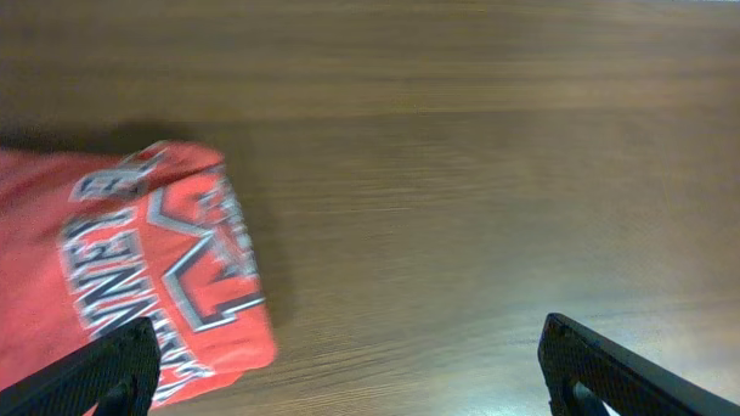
How far apart are the jaw tips and the cloth at x=106, y=243?
1. 257 mm 2. 397 mm
1
